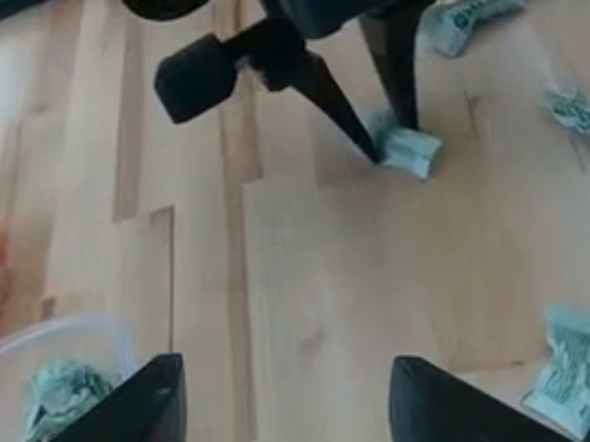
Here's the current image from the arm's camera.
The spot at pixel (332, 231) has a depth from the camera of 37.1 centimeters.
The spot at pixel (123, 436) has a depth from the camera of 7.4 centimeters.
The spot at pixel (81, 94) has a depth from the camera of 51.3 centimeters.
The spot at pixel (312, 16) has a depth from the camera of 28.5 centimeters.
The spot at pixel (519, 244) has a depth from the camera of 33.4 centimeters.
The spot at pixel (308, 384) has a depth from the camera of 32.5 centimeters.
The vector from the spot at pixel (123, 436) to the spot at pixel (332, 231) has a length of 30.0 centimeters.
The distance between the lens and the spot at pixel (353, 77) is 43.3 centimeters.
